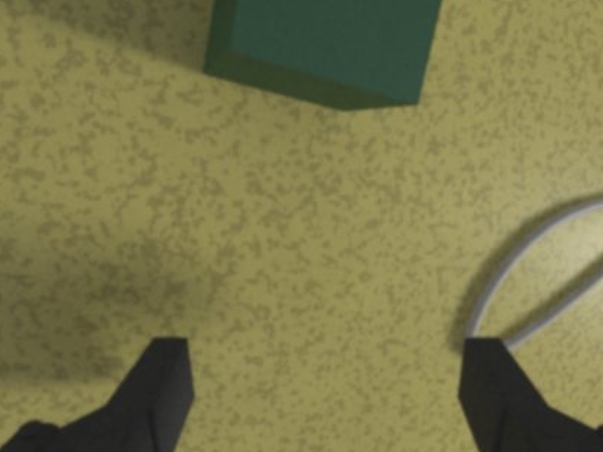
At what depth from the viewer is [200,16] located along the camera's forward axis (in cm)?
13.4

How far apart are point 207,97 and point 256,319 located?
0.071 metres

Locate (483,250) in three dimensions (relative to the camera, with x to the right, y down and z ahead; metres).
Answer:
(0.071, 0.009, 0.180)

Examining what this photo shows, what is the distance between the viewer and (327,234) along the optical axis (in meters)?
0.158

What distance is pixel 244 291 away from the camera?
15.3 cm

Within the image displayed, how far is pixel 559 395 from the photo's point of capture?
210mm

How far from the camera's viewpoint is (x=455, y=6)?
157 millimetres

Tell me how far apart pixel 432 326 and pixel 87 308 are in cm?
12.1

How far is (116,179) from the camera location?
0.443ft

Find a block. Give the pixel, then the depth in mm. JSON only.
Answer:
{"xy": [326, 31], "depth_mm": 101}

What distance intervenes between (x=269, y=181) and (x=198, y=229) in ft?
0.086

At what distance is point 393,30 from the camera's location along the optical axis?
0.105m

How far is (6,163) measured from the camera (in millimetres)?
126

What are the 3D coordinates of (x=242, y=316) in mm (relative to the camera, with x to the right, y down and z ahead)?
(-19, 30, 154)
